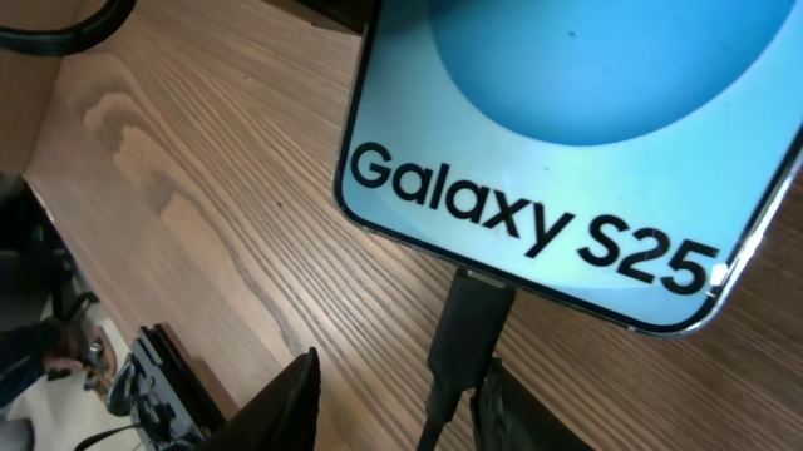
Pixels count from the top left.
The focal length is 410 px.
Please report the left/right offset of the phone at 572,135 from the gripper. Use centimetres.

Right by 2.8 centimetres.

